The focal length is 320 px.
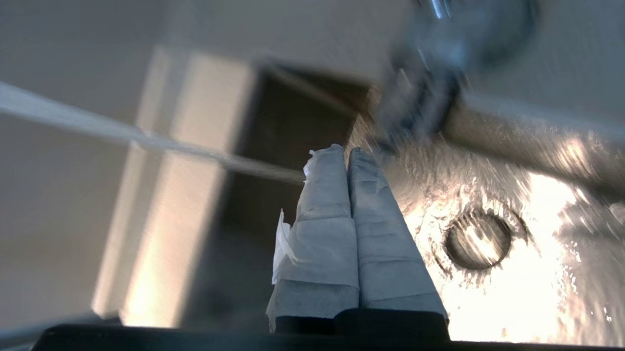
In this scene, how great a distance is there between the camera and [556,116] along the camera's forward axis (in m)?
0.179

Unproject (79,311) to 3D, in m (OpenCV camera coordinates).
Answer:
(-0.383, 0.221, 0.514)

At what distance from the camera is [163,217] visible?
1.595ft

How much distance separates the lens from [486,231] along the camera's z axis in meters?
0.400

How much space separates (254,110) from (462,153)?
0.926ft

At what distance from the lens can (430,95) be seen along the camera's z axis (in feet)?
0.541

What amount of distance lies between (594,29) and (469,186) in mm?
271

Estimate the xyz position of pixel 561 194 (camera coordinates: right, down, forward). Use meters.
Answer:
(0.280, 0.021, 0.353)

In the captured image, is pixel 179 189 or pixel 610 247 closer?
pixel 610 247

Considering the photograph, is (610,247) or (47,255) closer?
(610,247)

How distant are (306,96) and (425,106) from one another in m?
0.294

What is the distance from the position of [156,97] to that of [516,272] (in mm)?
530

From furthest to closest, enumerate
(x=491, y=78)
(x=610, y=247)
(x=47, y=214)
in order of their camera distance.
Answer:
(x=47, y=214) → (x=610, y=247) → (x=491, y=78)

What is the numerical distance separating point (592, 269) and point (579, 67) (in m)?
0.268

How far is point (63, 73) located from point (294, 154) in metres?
0.310

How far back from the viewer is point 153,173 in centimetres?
49.0

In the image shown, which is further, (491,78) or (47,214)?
(47,214)

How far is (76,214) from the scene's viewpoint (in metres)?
0.459

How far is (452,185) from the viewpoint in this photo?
432 mm

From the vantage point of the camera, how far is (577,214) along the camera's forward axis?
342 millimetres

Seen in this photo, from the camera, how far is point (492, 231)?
39.6 centimetres

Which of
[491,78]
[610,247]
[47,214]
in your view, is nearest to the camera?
[491,78]

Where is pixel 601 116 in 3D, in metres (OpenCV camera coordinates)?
(0.152, -0.032, 0.165)
